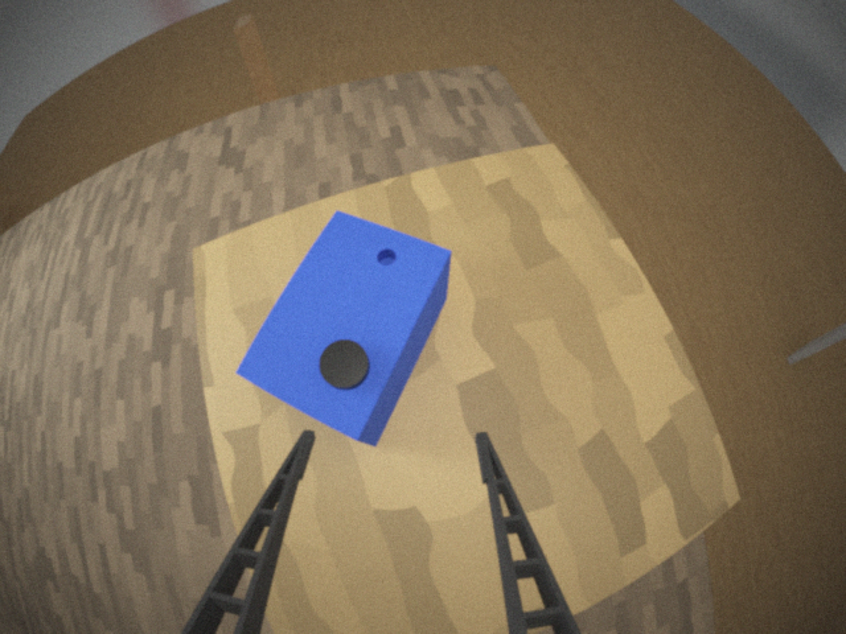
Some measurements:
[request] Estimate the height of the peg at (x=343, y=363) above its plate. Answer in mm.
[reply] Approximately 7 mm.
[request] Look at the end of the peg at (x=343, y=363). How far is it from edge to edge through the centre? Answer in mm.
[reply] Approximately 25 mm.
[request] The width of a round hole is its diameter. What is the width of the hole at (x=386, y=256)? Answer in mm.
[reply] Approximately 11 mm.
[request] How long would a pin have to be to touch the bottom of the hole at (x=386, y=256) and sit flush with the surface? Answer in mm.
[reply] Approximately 10 mm.
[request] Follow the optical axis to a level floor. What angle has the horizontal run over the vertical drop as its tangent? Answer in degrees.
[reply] Approximately 22 deg.
